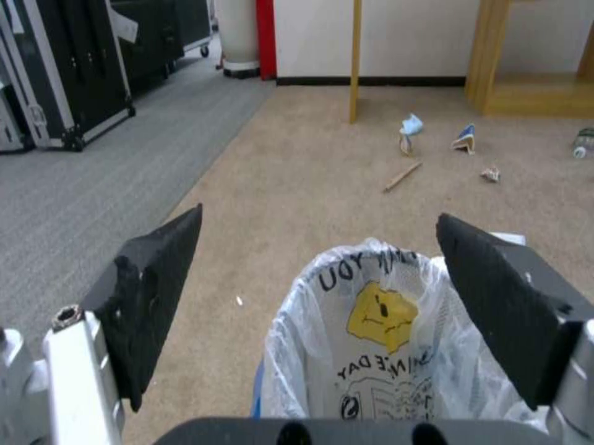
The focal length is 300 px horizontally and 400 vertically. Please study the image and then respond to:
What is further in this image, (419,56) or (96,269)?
(419,56)

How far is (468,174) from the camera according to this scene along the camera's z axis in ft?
3.600

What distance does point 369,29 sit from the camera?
6.300 ft

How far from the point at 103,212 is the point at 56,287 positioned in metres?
0.305

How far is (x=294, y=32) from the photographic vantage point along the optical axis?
2001mm

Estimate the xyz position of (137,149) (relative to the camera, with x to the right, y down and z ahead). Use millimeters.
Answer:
(-775, -271, 1444)

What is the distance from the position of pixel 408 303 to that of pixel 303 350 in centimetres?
13.8

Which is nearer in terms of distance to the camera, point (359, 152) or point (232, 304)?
point (232, 304)

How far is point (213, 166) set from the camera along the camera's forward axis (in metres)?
1.261

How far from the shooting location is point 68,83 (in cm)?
138.3

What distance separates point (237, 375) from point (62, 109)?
1393mm

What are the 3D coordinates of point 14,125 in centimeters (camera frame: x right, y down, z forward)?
(-133.2, -35.1, 139.5)

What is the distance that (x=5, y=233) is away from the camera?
0.979 meters

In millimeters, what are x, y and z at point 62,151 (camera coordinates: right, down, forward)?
(-1169, -272, 1478)

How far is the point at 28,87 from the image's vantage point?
133.9 cm

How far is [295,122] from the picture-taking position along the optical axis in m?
1.590

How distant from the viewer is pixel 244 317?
0.679 meters

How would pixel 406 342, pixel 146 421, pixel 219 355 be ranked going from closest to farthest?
pixel 406 342 → pixel 146 421 → pixel 219 355

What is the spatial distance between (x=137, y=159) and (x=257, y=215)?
73.4 cm

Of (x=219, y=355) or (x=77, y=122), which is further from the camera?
(x=77, y=122)

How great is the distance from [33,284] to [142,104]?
4.755 ft

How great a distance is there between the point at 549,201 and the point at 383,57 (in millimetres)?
1289

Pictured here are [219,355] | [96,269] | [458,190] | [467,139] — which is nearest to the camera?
[219,355]
